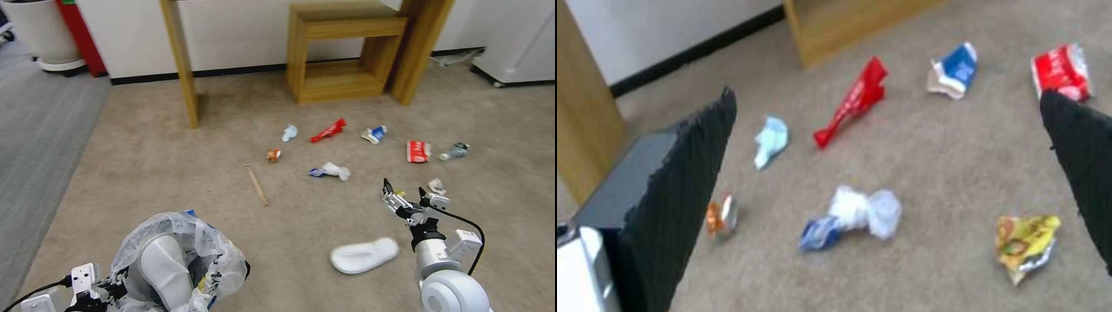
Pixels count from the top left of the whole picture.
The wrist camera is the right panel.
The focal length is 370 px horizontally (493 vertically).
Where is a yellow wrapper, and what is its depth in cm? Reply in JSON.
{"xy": [1028, 242], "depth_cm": 52.5}
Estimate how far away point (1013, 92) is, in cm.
81.2
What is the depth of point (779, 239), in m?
0.701
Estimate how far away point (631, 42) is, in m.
1.473
